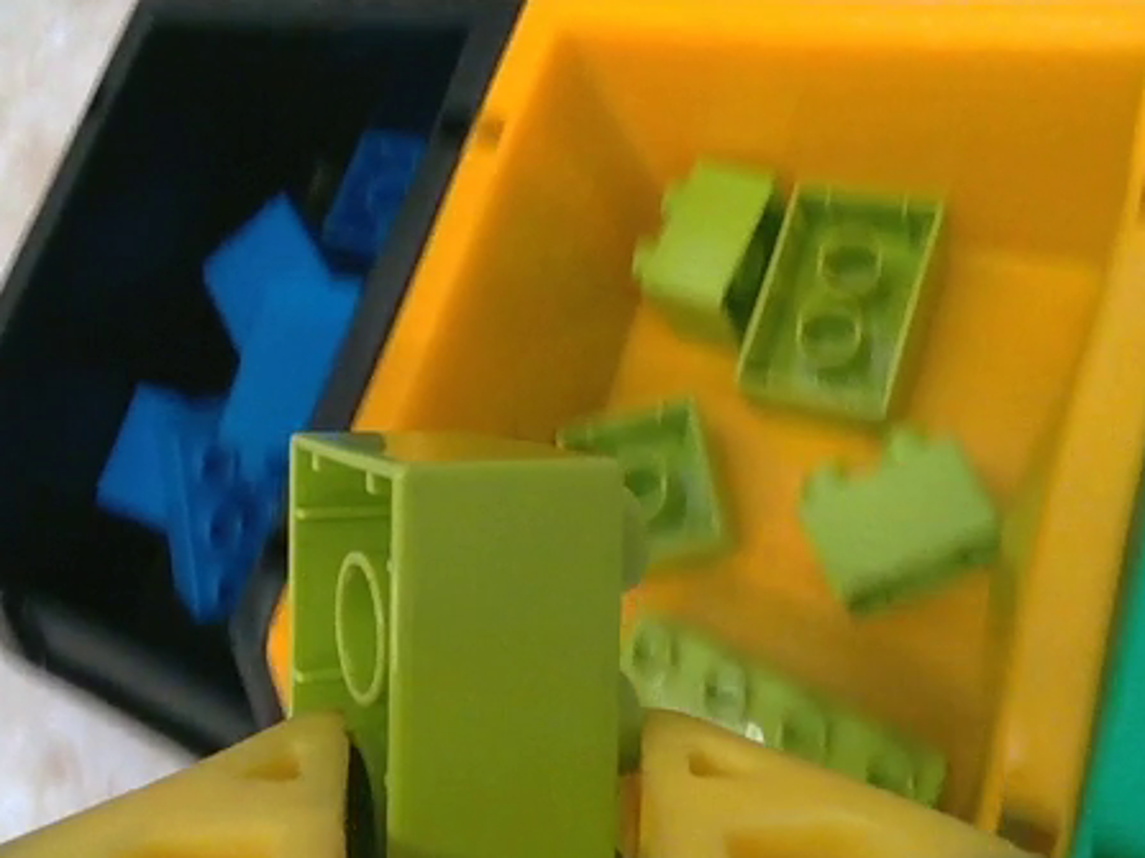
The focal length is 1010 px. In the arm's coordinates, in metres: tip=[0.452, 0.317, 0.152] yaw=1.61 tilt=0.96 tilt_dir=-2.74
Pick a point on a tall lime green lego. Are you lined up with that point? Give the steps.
Tall lime green lego: at (490, 690)
Going straight down, the gripper lands at: (483, 770)
Error right in the image ≈ 0.010 m
Error up in the image ≈ 0.005 m
Image right, in the arm's axes = (cos(yaw), sin(yaw)) = (cos(1.61), sin(1.61)) = (-0.039, 0.999)
Image up, in the arm's axes = (-sin(yaw), cos(yaw)) = (-0.999, -0.039)
Move = error right × image right + error up × image up = 0.010 × (-0.039, 0.999) + 0.005 × (-0.999, -0.039) = (-0.005, 0.010) m
Goal = tip + move = (0.452, 0.317) + (-0.005, 0.010) = (0.447, 0.327) m
Length of the move = √((-0.005)² + 0.010²) = 0.011 m
Lined up (within 0.02 m)? 0.011 < 0.02, so yes
